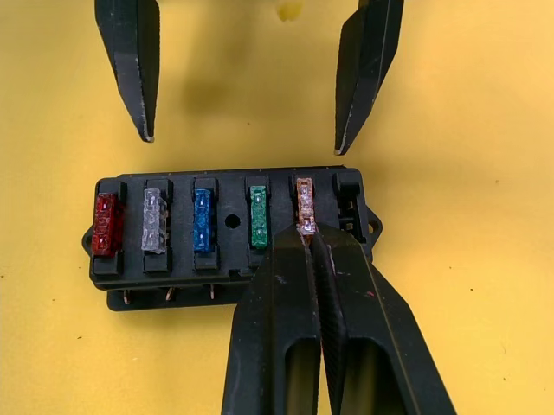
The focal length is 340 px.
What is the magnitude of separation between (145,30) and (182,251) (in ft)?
0.244

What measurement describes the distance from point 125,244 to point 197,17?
4.68 inches

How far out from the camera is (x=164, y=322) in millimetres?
126

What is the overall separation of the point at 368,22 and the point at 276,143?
5.8 centimetres

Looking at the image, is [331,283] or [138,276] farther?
[138,276]

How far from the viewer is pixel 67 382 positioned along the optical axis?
11.8 centimetres

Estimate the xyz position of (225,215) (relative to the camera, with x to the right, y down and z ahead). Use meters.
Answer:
(-0.018, 0.003, 0.111)

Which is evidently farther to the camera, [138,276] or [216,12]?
[216,12]

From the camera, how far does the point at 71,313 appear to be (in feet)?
0.408

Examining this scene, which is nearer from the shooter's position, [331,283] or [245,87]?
[331,283]

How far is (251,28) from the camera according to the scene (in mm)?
162

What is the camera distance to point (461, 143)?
0.152 meters

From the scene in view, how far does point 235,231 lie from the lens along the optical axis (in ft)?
0.360

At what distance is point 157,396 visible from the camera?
119 mm

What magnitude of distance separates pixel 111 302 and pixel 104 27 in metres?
0.092

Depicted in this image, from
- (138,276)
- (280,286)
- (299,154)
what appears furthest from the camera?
(299,154)

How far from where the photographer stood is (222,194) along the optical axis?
0.113 meters

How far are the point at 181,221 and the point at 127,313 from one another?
1.83 inches

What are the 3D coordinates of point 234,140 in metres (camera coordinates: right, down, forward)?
(-0.020, -0.029, 0.146)

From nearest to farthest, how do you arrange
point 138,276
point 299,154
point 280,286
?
point 280,286, point 138,276, point 299,154

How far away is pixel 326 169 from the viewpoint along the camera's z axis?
11.7 cm

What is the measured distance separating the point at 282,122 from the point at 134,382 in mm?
118

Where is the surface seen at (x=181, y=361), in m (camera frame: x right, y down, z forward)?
(-0.036, 0.057, 0.123)
